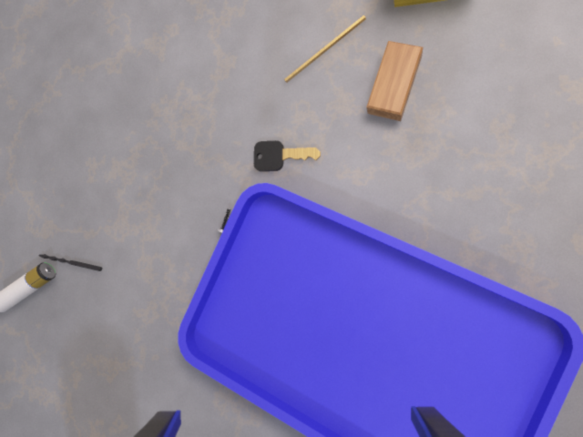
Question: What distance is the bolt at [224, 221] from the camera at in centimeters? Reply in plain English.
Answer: The camera sees the bolt at [224, 221] at a depth of 27.5 centimeters.

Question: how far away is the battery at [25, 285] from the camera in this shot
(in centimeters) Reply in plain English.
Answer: The battery at [25, 285] lies at roughly 29.8 centimeters from the camera.

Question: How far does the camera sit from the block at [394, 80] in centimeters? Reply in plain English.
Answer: The block at [394, 80] is at a depth of 24.7 centimeters.

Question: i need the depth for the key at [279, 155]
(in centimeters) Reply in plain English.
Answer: The z-distance from the camera to the key at [279, 155] is 27.1 centimeters.

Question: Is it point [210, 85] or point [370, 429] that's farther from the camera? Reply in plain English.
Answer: Measured from the camera, the farther of point [210, 85] and point [370, 429] is point [210, 85].

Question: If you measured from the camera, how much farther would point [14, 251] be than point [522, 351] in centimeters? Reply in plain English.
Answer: The depth offset of point [14, 251] relative to point [522, 351] is 9.7 centimeters.

